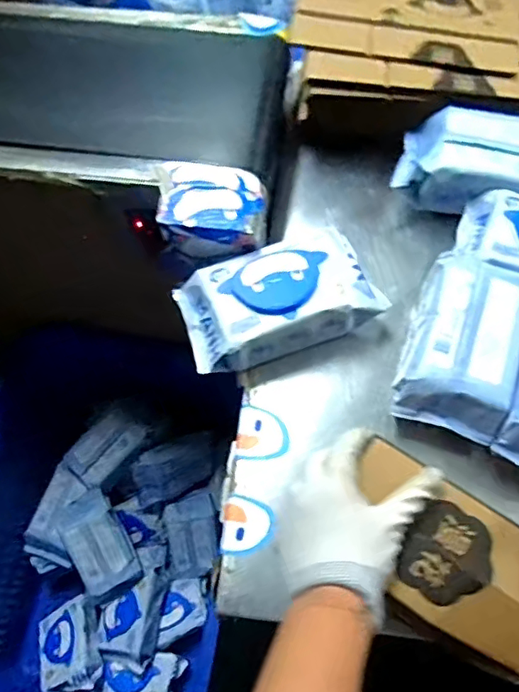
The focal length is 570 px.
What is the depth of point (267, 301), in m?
0.61
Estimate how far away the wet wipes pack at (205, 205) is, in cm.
62.8
